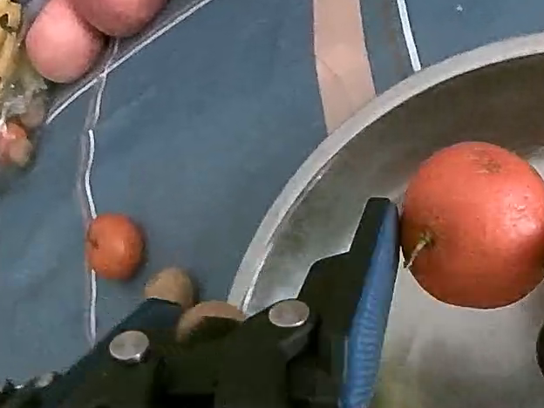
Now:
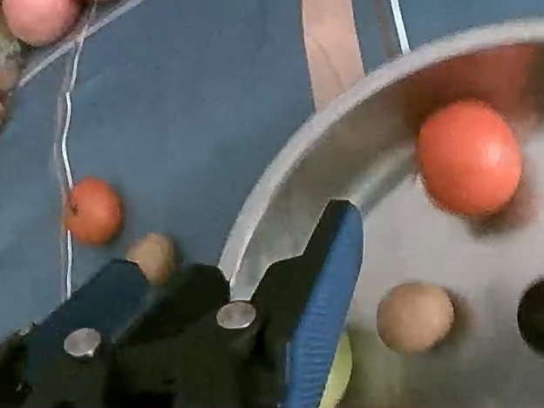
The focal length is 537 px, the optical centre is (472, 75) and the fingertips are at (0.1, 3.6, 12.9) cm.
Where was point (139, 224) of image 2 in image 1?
[159, 258]
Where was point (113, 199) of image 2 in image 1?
[134, 233]
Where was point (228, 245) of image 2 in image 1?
[239, 277]
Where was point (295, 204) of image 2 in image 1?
[305, 232]
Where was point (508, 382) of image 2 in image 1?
out of view
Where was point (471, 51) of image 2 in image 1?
[481, 66]
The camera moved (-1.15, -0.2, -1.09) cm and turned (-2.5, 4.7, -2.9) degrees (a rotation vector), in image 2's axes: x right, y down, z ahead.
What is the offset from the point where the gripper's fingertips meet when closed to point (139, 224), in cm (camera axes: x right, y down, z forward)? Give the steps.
Same point in image 1: (159, 258)
Lens distortion: large, but it has little effect on this depth
Without the rotation = (159, 258) rotated by (2.5, -4.7, 2.9) degrees = (93, 224)
Disparity in x = 93 - 139 = -46 px
Pixels from centre = 93 - 472 = -379 px
Depth = (focal length * move right - pixels from centre * move ahead) / disparity = (537 * (-1.15) - (-379) * (-1.09)) / (-46) = (-617.55 - 413.11) / (-46) = -1030.66 / (-46) = 22.4 cm
Right of the camera ~ -16.7 cm
Down from the camera ~ 7.5 cm
From the fingertips = (right, down, depth) - fingertips = (-16.7, 7.5, 22.4) - (0.1, 3.6, 12.9) = (-16.8, 3.9, 9.5) cm
Would the fingertips close on that exact spot? no
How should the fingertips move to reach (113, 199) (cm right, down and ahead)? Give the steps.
Same point in image 1: (134, 233)
Lens distortion: large, but it has little effect on this depth
Without the rotation = (134, 233) rotated by (2.5, -4.7, 2.9) degrees = (66, 197)
Disparity in x = 66 - 113 = -47 px
Pixels from centre = 66 - 472 = -406 px
Depth = (focal length * move right - pixels from centre * move ahead) / disparity = (537 * (-1.15) - (-406) * (-1.09)) / (-47) = (-617.55 - 442.54) / (-47) = -1060.09 / (-47) = 22.6 cm
Right of the camera ~ -18.5 cm
Down from the camera ~ 6.4 cm
From the fingertips = (right, down, depth) - fingertips = (-18.5, 6.4, 22.6) - (0.1, 3.6, 12.9) = (-18.6, 2.8, 9.7) cm
Would the fingertips close on that exact spot? no
